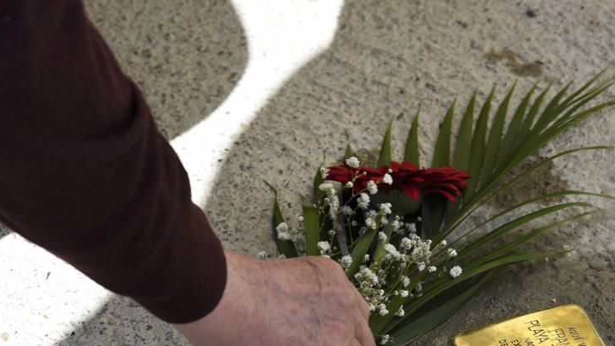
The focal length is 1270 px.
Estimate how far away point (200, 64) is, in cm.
107.6
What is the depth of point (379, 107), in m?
1.043
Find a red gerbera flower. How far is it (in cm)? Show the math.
Location: (403, 180)
Edges: (326, 175), (464, 183)
Size in pixels = sqrt((464 - 326)^2 + (183 - 175)^2) = 138 px
Physical size ≈ 9.7 cm
Depth = focal length * physical size / size in pixels = 1270 * 9.7 / 138 = 89.3 cm
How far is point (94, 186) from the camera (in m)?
0.598
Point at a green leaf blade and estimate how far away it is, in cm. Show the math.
Location: (413, 144)
Edges: (411, 163), (417, 111)
Size in pixels = sqrt((417 - 411)^2 + (163 - 111)^2) = 52 px
Physical size ≈ 4.0 cm
Depth = focal length * physical size / size in pixels = 1270 * 4.0 / 52 = 97.7 cm
